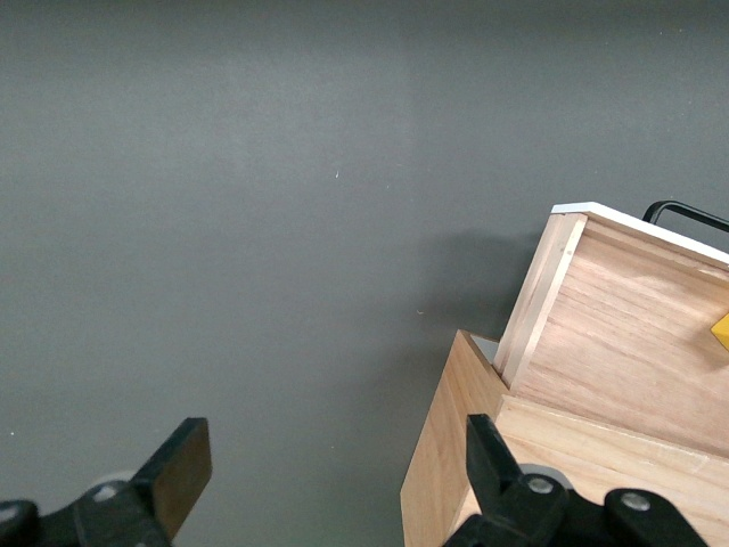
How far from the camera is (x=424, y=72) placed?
0.523 metres

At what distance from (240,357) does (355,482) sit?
245 millimetres

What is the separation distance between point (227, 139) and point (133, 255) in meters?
0.195

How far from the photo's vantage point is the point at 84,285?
22.81 inches

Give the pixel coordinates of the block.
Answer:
(720, 331)

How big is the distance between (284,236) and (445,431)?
308 mm

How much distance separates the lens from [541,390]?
456 millimetres

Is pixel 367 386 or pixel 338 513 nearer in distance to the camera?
pixel 367 386

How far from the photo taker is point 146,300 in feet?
1.911

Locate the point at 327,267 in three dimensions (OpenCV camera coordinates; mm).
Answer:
(-52, -14, 571)

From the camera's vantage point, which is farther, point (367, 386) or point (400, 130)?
point (367, 386)

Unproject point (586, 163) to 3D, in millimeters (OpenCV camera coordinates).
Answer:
(269, -142, 541)

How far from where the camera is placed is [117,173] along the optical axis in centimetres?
55.0

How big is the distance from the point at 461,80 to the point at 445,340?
12.80 inches

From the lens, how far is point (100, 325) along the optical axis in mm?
590

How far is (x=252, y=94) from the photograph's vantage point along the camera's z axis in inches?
20.88

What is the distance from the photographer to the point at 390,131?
1.762 feet

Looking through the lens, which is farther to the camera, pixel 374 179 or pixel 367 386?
pixel 367 386
